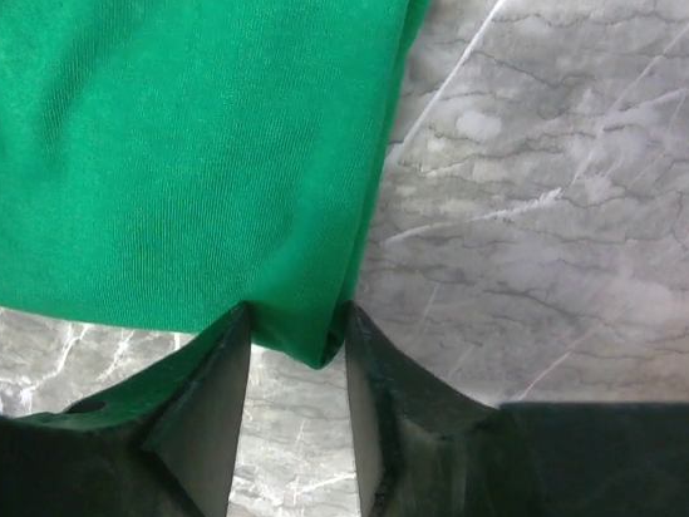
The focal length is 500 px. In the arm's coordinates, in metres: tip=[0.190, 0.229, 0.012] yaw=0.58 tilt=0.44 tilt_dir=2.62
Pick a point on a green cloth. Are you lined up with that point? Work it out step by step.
Green cloth: at (143, 139)
Where the gripper would land: (295, 318)
Offset right in the picture ≈ -0.041 m
Offset up in the picture ≈ 0.053 m
Picture right, in the arm's axes = (cos(yaw), sin(yaw)) = (cos(0.58), sin(0.58)) = (0.836, 0.548)
Picture up, in the arm's axes = (-sin(yaw), cos(yaw)) = (-0.548, 0.836)
Move = offset right · picture right + offset up · picture up = -0.041 · (0.836, 0.548) + 0.053 · (-0.548, 0.836) = (-0.063, 0.022) m
New position = tip + move = (0.190, 0.229) + (-0.063, 0.022) = (0.127, 0.251) m
Distance to move = √((-0.063)² + 0.022²) = 0.067 m
Lined up (within 0.02 m)? 0.067 ≥ 0.02, so no
